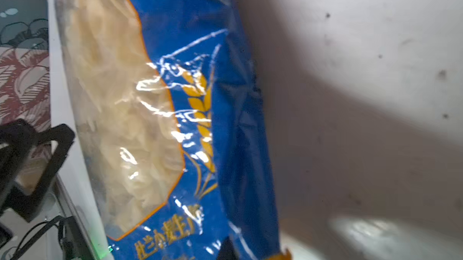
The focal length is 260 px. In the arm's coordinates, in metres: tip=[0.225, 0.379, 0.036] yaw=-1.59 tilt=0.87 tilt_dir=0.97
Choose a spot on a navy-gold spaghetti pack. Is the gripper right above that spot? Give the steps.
Navy-gold spaghetti pack: at (165, 96)
Going straight down, the gripper lands at: (284, 225)
Gap right in the picture ≈ -0.030 m
Gap up in the picture ≈ 0.052 m
Picture right, in the arm's axes = (cos(yaw), sin(yaw)) = (cos(-1.59), sin(-1.59)) = (-0.019, -1.000)
Picture up, in the arm's axes = (-sin(yaw), cos(yaw)) = (1.000, -0.019)
Move = gap right × picture right + gap up × picture up = -0.030 × (-0.019, -1.000) + 0.052 × (1.000, -0.019) = (0.053, 0.029) m
Goal = tip + move = (0.225, 0.379) + (0.053, 0.029) = (0.278, 0.408) m
Length of the move = √(0.053² + 0.029²) = 0.060 m
Lined up (within 0.02 m)? 0.060 ≥ 0.02, so no
